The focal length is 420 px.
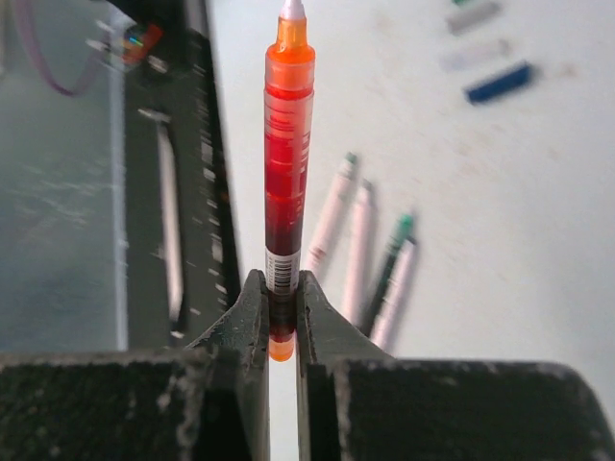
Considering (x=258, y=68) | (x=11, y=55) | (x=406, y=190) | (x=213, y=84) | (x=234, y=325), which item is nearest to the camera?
(x=234, y=325)

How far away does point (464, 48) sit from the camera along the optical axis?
1.009 ft

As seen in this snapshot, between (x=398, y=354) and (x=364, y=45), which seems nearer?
(x=398, y=354)

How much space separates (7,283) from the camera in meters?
0.506

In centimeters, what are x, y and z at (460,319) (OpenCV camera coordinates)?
(9.8, 5.7, 27.1)

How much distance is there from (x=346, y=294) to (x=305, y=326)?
210 millimetres

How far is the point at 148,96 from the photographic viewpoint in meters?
0.456

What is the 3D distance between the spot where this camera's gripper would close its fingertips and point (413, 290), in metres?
0.162

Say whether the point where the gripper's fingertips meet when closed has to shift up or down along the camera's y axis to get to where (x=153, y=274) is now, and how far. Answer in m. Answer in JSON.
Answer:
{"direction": "down", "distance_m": 0.024}

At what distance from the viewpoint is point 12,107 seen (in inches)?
23.57

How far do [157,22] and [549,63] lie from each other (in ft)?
1.301

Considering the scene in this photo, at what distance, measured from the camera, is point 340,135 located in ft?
1.113

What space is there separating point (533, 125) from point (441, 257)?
0.105 meters

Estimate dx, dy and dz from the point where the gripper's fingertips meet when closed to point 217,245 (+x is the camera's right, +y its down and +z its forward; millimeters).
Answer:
(-73, -5, 221)

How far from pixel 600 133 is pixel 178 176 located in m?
0.343

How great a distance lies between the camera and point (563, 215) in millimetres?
258

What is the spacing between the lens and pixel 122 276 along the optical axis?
1.352 feet

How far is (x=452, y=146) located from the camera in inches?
11.68

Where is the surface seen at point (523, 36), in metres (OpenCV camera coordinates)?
(0.148, -0.134, 0.291)

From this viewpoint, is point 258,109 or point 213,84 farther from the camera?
point 213,84

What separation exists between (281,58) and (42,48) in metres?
0.692

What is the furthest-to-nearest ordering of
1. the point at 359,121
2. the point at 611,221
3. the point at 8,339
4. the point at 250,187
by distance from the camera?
the point at 8,339 → the point at 250,187 → the point at 359,121 → the point at 611,221

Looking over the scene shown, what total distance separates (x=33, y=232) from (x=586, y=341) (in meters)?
0.573

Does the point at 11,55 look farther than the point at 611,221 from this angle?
Yes

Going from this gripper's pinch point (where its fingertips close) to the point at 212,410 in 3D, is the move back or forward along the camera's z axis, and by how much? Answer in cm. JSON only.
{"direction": "back", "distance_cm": 10.7}

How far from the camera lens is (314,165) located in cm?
34.4

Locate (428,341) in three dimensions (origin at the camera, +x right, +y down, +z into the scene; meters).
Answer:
(0.079, 0.073, 0.276)
